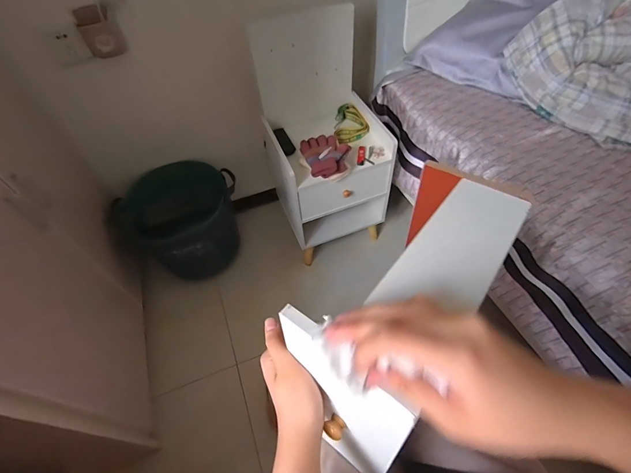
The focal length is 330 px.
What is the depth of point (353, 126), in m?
1.049
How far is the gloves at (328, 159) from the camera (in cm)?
94.2
